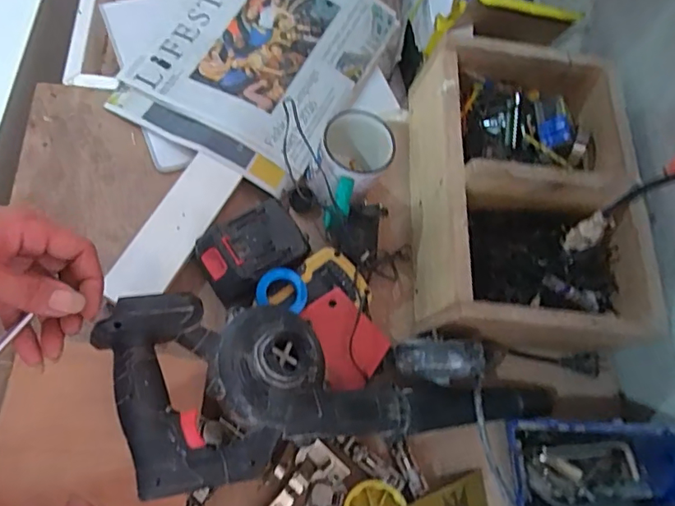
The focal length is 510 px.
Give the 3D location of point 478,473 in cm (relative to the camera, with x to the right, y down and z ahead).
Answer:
(14.3, 23.2, 56.8)

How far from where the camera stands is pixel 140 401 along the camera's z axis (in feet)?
1.245

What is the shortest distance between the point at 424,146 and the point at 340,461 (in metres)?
0.379

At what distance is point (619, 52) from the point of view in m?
0.707

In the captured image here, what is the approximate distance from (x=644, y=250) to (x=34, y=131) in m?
0.687

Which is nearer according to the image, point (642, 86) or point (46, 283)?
point (46, 283)

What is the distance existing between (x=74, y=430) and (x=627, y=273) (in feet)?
1.946

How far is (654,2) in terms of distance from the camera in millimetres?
667

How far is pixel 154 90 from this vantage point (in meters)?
0.607

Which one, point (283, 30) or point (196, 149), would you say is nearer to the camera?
point (196, 149)

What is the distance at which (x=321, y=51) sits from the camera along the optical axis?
2.201 ft

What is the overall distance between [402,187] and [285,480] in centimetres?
37.5

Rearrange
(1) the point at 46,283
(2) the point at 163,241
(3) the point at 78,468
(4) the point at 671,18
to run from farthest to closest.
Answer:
(4) the point at 671,18 > (2) the point at 163,241 > (3) the point at 78,468 > (1) the point at 46,283

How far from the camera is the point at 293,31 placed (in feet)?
2.225

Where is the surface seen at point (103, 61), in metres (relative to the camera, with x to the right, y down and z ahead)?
(-0.342, -0.281, 0.699)

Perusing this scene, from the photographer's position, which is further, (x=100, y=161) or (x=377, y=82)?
(x=377, y=82)

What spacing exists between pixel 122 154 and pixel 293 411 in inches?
14.47

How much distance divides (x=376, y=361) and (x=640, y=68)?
47.2cm

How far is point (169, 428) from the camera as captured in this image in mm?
384

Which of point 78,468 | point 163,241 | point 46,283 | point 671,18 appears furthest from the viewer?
point 671,18

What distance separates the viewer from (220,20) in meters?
0.668

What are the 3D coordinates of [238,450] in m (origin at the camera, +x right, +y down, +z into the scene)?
(-0.081, 0.159, 0.402)

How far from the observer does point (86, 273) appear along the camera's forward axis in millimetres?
334
